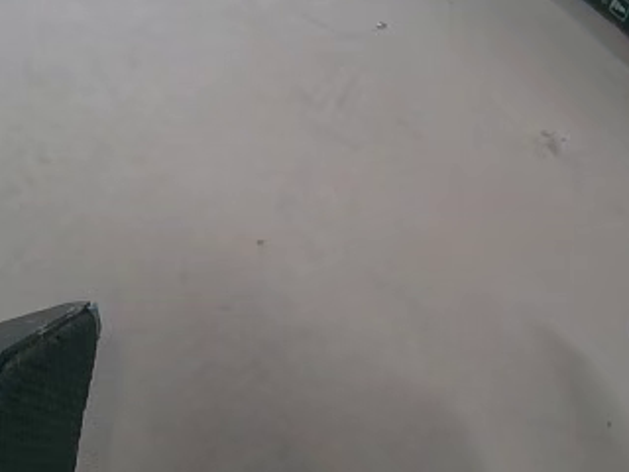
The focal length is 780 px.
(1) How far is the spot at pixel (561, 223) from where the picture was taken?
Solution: About 13.9 cm
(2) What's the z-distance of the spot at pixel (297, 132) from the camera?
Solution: About 14.7 cm
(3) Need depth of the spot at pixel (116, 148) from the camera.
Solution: About 14.0 cm
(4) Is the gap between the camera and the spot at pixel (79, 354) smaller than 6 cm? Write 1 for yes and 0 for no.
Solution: 0
